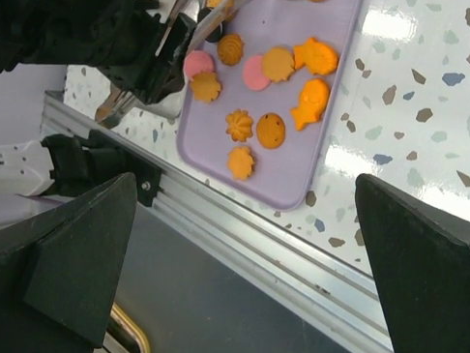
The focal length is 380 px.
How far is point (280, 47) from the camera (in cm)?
44.0
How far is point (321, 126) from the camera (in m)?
0.424
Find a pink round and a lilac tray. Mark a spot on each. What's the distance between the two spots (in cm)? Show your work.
Pink round: at (254, 77), depth ≈ 47.4 cm
Lilac tray: at (274, 19), depth ≈ 46.3 cm
Difference across the image ≈ 7.3 cm
Depth difference = 47.4 - 46.3 = 1.1 cm
Total distance = √(difference across the image² + depth difference²) = √(7.3² + 1.1²) = 7.4 cm
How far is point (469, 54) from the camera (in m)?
0.344
